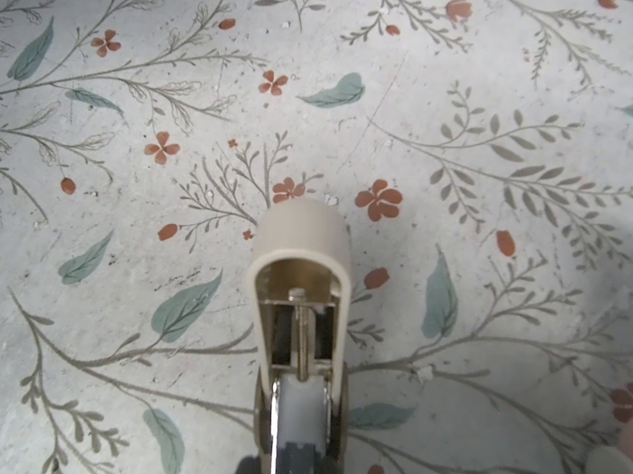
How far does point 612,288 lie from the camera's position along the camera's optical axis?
146mm

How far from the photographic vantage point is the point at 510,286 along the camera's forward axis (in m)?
0.147

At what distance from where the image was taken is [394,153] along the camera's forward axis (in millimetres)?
164

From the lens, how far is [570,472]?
12.8 centimetres

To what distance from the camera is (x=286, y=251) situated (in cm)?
7.6

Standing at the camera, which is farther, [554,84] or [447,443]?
[554,84]

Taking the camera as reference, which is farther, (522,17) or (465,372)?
(522,17)

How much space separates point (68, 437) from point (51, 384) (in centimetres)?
1.9

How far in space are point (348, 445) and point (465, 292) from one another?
0.215 ft

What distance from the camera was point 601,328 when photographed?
0.142 m

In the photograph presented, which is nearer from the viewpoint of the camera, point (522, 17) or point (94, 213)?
point (94, 213)

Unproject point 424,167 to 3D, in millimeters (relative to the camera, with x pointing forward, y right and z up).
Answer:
(161, 42, 25)

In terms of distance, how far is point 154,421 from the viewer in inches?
5.22

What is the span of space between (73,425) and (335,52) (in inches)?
6.90

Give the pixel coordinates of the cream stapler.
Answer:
[301,237]

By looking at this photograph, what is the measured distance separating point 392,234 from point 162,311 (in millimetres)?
91

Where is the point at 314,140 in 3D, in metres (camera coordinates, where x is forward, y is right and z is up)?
(0.166, -0.002, 0.037)

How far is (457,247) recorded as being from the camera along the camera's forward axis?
5.95 inches
